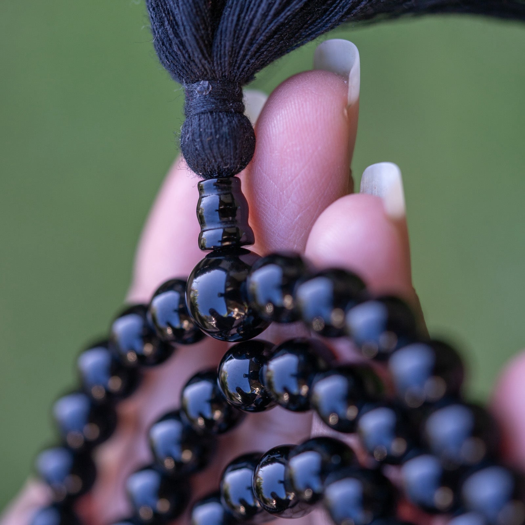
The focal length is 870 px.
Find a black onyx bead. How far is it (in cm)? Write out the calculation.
Location: (223, 296)
Opposite edges: (216, 250), (231, 341)
Size in the image = √((231 - 216)² + (341 - 250)²) = 92 px
True size ≈ 1.0 cm
Distance = focal length · true size / size in the image = 870 · 1.0 / 92 = 9.5 cm
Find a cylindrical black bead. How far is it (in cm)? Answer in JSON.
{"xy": [223, 214], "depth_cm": 9.9}
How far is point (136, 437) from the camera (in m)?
0.126
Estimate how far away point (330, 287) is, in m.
0.089
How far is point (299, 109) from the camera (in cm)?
10.4
